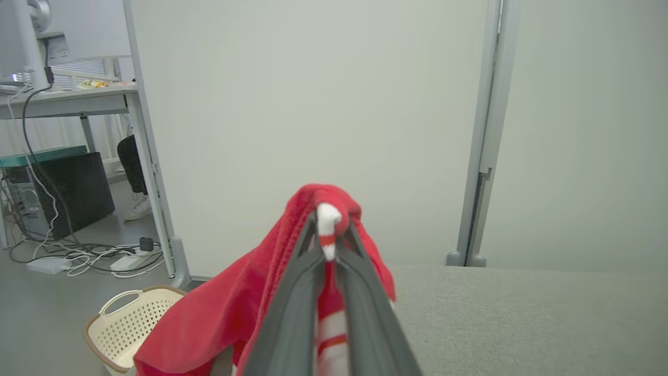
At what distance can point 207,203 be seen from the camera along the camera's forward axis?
87.7 cm

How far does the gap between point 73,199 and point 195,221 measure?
132.6 centimetres

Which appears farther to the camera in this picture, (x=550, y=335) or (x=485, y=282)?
(x=485, y=282)

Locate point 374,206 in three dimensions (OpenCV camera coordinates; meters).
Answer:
(0.124, 0.016, 0.786)

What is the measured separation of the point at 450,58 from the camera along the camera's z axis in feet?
2.072

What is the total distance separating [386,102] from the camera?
2.261 ft

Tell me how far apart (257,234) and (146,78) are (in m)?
0.599

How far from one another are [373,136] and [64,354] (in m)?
1.143

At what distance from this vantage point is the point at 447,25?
24.03 inches

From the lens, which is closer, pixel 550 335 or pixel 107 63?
pixel 550 335

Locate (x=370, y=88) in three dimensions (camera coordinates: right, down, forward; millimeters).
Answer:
(99, -302, 684)

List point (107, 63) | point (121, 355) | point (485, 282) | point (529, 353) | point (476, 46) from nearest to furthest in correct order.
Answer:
point (529, 353)
point (485, 282)
point (476, 46)
point (121, 355)
point (107, 63)

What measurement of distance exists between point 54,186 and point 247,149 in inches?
58.78

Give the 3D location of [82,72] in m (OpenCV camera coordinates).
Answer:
(-1.108, -0.567, 1.069)

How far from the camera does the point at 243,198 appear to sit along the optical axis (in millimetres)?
850

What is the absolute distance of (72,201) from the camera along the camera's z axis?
5.062 feet

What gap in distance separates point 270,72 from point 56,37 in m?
1.099

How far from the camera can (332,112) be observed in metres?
0.719

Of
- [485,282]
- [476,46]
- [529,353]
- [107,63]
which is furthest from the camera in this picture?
[107,63]

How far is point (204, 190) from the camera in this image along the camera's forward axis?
862mm

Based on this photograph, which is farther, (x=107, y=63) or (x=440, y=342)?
(x=107, y=63)

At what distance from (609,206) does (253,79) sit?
3.395 ft

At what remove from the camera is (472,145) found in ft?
2.260
